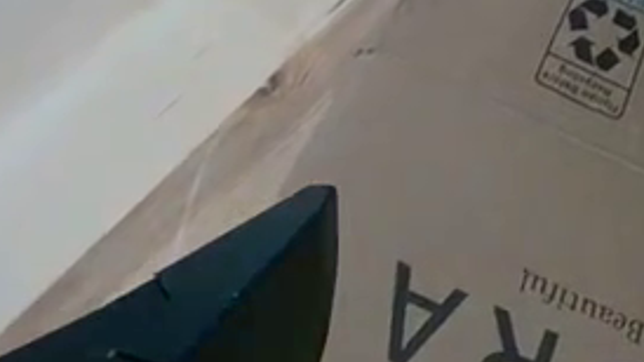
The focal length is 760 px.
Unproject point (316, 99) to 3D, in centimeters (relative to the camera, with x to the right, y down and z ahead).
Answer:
(-0.1, -2.4, 22.6)

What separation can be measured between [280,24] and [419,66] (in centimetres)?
4.5

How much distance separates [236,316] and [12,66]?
7.21 inches

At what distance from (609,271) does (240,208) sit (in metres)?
0.101

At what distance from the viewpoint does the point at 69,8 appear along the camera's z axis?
0.241 m

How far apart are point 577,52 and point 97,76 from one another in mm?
143

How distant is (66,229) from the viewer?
0.213 meters

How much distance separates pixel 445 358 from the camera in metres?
0.192

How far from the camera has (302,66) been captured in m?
0.230

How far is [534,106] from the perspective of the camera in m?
0.219

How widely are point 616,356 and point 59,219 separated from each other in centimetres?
14.9

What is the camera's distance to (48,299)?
20.6 cm

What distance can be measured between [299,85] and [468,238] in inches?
2.67

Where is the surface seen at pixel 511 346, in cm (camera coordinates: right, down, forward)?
(4.8, 4.2, 19.2)

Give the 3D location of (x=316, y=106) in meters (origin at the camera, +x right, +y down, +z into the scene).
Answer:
(-0.001, -0.022, 0.225)

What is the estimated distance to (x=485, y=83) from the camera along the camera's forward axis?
22.3 centimetres

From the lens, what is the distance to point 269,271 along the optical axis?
82mm

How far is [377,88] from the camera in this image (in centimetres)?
22.4
